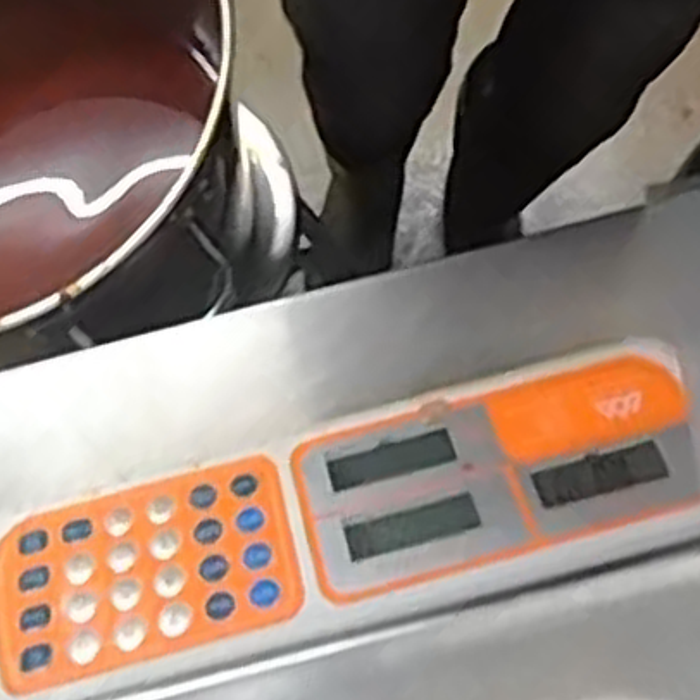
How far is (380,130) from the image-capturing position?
3.045 ft

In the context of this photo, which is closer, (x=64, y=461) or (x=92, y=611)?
(x=92, y=611)

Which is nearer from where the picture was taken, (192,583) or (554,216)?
(192,583)

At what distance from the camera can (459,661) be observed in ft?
1.368

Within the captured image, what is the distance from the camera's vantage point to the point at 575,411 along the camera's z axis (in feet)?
1.597

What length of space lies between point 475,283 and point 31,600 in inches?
9.90

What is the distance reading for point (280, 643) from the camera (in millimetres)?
435

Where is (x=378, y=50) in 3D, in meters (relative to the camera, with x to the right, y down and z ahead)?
(0.021, -0.221, 0.812)

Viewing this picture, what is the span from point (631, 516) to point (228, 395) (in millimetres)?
195

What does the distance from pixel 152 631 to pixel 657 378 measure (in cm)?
23.3

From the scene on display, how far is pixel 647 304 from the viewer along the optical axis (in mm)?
552

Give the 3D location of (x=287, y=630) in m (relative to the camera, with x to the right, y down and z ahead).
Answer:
(-0.024, 0.104, 0.439)

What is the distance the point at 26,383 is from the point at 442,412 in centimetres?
20.5

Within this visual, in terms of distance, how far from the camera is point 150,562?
471mm

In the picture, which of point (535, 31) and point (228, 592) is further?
point (535, 31)

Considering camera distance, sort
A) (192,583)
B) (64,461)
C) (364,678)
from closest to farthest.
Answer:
(364,678) < (192,583) < (64,461)

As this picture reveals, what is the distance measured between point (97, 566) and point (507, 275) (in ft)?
0.783

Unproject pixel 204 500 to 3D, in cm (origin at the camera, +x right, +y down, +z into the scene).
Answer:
(-6.1, 6.2, 48.4)

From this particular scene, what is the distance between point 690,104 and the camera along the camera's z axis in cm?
139.8

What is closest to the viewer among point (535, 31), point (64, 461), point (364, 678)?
point (364, 678)

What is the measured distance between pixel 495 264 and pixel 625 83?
0.348m

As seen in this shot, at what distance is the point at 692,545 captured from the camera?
0.425 meters

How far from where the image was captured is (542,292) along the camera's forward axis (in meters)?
0.563
